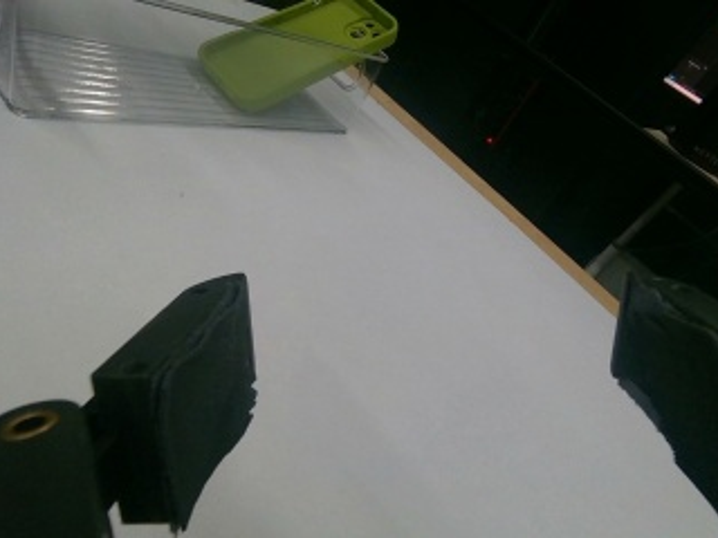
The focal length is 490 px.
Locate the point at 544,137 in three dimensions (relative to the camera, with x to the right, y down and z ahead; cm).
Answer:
(67.2, -47.6, 172.3)

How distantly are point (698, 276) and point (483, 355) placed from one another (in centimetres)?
167.0

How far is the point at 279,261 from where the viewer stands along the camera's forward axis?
0.27 m

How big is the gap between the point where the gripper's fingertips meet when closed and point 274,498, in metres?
0.11

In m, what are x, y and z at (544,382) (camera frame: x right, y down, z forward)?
(0.116, 0.071, 0.298)

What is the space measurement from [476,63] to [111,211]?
1.42 m

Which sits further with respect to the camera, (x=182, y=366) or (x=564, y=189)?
(x=564, y=189)

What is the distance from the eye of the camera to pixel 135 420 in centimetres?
6.3

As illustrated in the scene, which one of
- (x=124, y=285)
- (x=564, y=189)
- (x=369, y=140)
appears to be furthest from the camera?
(x=564, y=189)

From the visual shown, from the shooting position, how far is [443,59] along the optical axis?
1479mm

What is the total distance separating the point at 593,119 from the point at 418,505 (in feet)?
3.51

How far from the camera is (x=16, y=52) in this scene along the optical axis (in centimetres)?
24.5

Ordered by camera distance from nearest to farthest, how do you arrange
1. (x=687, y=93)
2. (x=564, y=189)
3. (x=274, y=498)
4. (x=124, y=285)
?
(x=274, y=498) → (x=124, y=285) → (x=687, y=93) → (x=564, y=189)

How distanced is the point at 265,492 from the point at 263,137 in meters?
0.26

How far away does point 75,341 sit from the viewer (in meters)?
0.18

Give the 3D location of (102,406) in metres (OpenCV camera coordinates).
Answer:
(-0.033, 0.018, 0.064)

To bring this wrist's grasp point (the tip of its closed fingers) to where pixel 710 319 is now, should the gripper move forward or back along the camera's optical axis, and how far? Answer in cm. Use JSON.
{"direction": "back", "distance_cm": 4.0}

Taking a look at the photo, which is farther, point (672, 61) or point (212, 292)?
point (672, 61)

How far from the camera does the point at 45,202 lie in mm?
222

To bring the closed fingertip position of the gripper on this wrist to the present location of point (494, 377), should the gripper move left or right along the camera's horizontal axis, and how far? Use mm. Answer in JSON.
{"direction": "right", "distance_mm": 63}

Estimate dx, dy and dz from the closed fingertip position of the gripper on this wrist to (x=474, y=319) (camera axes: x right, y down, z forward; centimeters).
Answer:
(5.9, 2.6, 20.2)

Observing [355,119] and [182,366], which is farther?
[355,119]

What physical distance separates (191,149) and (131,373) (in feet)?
0.88

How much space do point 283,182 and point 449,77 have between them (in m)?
1.32

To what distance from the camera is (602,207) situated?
154.5 cm

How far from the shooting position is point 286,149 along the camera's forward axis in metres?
0.36

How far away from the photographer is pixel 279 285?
0.831 ft
